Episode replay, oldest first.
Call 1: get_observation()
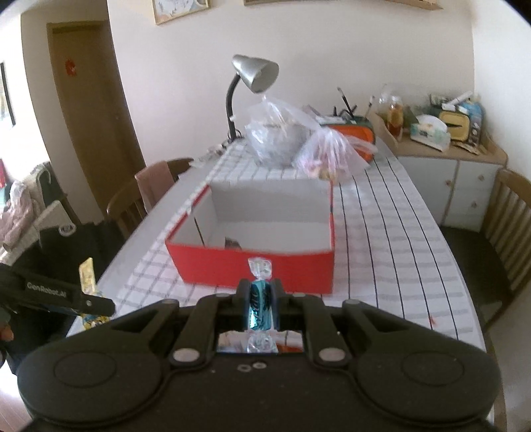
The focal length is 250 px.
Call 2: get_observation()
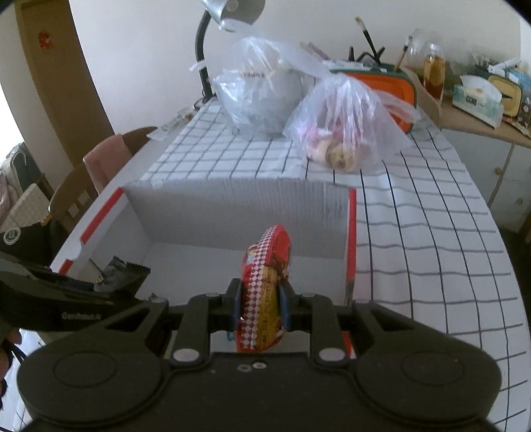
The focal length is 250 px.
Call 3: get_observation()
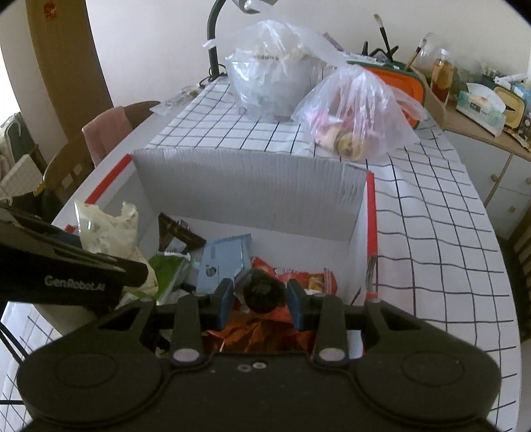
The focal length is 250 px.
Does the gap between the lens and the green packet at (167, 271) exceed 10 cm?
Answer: yes
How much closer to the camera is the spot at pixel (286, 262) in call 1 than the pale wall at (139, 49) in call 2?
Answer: 35.1 cm
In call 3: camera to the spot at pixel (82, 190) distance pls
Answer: ~41.4 cm
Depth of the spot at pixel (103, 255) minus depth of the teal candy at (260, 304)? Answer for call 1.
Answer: ~64.5 cm
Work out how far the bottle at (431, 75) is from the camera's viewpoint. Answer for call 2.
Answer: ~45.6 cm
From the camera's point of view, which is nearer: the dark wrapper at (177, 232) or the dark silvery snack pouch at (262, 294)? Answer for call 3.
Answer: the dark silvery snack pouch
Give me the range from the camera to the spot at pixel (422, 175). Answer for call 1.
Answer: ~78.5 cm
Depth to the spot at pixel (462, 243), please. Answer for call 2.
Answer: ~25.5 cm
